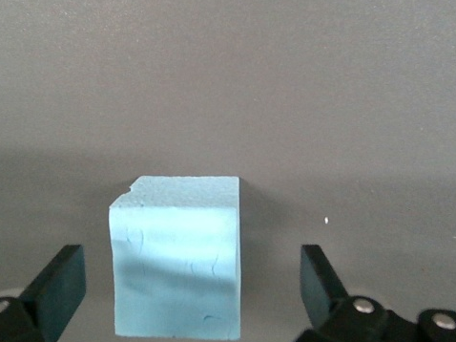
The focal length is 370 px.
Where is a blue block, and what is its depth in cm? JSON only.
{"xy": [174, 225], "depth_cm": 16.3}
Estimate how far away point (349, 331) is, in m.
0.094
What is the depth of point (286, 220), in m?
0.220
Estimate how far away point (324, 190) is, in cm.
21.7
